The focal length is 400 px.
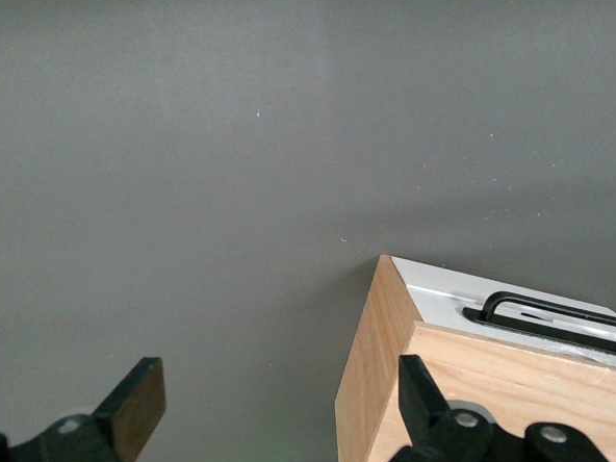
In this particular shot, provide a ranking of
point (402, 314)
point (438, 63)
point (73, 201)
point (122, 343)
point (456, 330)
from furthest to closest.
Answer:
point (122, 343) → point (73, 201) → point (438, 63) → point (402, 314) → point (456, 330)

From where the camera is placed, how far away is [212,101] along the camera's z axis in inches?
20.29

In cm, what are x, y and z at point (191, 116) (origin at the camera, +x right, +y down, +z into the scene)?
(-15.0, -14.9, 52.0)

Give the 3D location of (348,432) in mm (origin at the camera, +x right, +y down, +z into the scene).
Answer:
(50, 254, 507)

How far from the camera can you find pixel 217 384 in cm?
62.3

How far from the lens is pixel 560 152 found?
0.526 meters

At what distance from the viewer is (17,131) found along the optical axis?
52.8cm

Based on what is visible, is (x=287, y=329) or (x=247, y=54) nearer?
(x=247, y=54)

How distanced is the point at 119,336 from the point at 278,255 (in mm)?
276

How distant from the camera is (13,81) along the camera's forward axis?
51.2cm

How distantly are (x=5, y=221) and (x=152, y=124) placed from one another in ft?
0.841

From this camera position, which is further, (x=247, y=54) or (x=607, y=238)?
(x=607, y=238)

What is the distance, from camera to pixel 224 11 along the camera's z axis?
0.488m

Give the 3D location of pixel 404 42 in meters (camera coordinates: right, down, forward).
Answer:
(0.119, -0.233, 0.494)

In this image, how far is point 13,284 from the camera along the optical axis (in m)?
0.585

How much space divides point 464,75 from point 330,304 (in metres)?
0.353

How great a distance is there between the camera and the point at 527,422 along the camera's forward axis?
380mm

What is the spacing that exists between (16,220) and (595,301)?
2.733ft

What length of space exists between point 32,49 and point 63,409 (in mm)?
533

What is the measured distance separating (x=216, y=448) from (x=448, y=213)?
521mm

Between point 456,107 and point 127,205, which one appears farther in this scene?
point 127,205

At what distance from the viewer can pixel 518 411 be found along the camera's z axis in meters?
0.377

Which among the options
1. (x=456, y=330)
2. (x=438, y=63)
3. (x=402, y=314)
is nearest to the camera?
(x=456, y=330)
